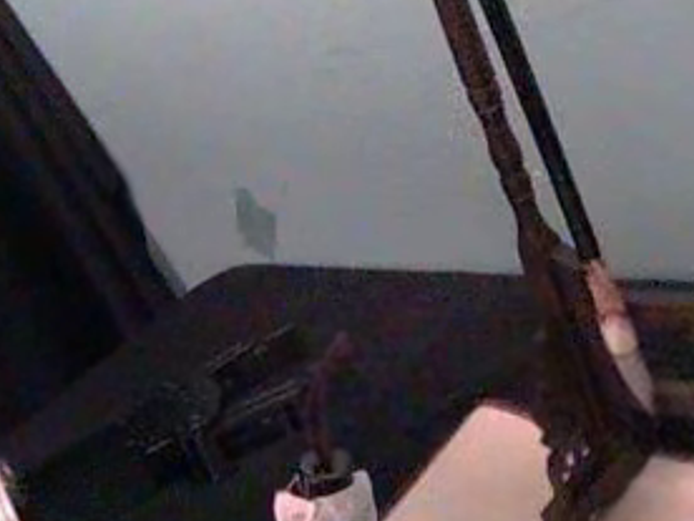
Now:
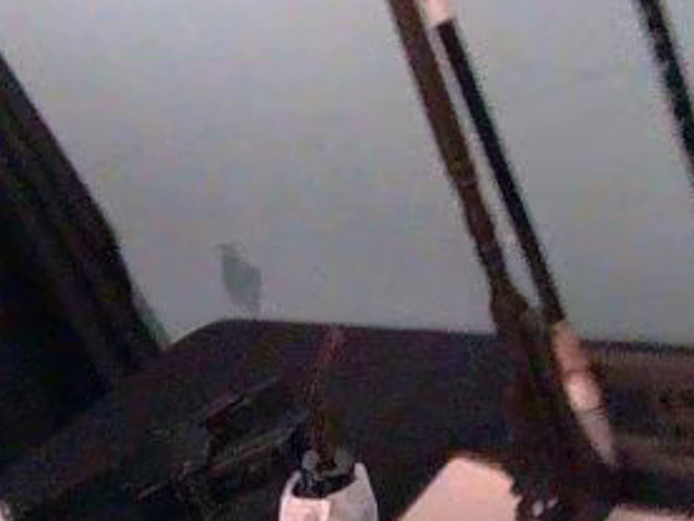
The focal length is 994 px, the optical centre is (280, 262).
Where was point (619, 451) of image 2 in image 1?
[658, 398]
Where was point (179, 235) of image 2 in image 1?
[192, 178]
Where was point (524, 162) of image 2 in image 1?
[552, 90]
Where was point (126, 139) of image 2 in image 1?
[134, 79]
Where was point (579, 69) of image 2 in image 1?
out of view
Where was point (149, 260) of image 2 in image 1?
[162, 205]
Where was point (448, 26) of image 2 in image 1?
out of view
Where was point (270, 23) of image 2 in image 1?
out of view
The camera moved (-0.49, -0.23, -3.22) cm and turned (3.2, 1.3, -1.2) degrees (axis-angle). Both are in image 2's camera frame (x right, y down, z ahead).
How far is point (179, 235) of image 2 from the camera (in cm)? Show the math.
Same point in image 1: (192, 178)
Lens distortion: small
With the camera's turn undone = (192, 178) rotated by (-3.2, -1.3, 1.2) degrees = (171, 232)
Shift in x = 171 − 179 = -8 px, too small to triangulate
Estimated depth ≈ 97.0 cm
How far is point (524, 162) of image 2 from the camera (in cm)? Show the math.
Same point in image 1: (552, 90)
Lens distortion: small
With the camera's turn undone = (552, 90) rotated by (-3.2, -1.3, 1.2) degrees = (529, 153)
Shift in y = 153 − 162 = -9 px, too small to triangulate
Estimated depth ≈ 62.3 cm
